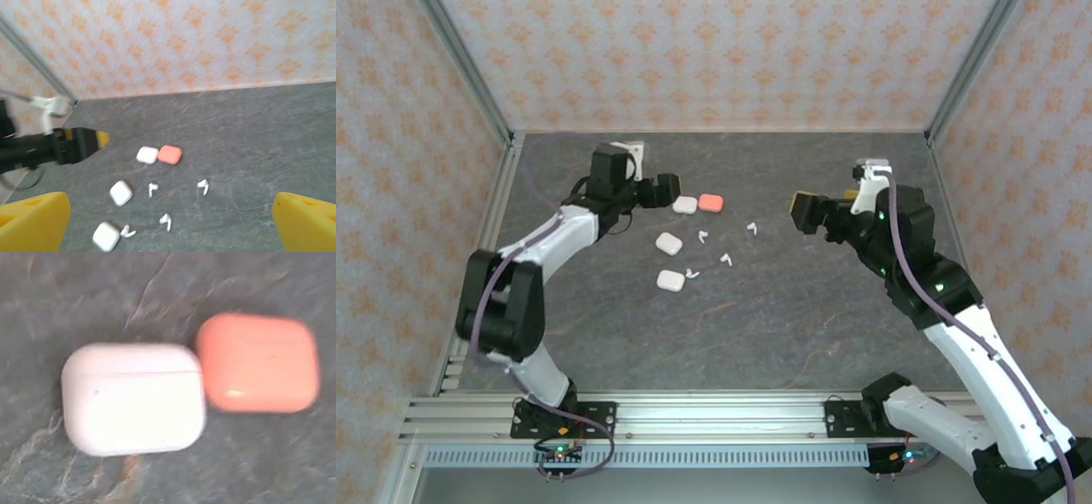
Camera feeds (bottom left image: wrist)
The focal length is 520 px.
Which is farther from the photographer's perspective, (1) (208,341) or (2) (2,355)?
(1) (208,341)

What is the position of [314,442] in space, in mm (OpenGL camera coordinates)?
(71, -31, -258)

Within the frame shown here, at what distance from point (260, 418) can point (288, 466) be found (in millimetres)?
25

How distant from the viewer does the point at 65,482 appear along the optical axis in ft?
0.681

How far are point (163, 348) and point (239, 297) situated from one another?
65 mm

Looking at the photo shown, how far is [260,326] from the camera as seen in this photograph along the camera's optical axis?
0.776 ft

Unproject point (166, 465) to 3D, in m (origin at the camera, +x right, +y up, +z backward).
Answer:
(-0.001, -0.037, -0.226)

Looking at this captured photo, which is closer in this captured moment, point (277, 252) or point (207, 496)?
point (207, 496)

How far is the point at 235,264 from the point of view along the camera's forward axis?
26.5 cm

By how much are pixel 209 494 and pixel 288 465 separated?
0.043 metres

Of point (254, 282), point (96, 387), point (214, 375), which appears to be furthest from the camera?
point (254, 282)

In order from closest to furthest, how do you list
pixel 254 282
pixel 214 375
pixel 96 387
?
pixel 96 387 → pixel 214 375 → pixel 254 282

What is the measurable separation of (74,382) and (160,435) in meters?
0.041

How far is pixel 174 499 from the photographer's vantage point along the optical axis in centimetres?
22.3

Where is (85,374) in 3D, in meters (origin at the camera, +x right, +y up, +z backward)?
(-0.032, 0.002, -0.200)

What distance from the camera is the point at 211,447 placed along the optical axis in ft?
0.773

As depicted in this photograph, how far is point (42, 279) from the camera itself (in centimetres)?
22.2

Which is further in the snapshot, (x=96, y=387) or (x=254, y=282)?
(x=254, y=282)

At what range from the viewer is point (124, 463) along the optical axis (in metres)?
0.219

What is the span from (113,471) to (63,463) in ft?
0.068

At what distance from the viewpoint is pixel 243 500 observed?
236 mm

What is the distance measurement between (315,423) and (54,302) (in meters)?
0.140

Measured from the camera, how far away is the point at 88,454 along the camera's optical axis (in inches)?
8.41
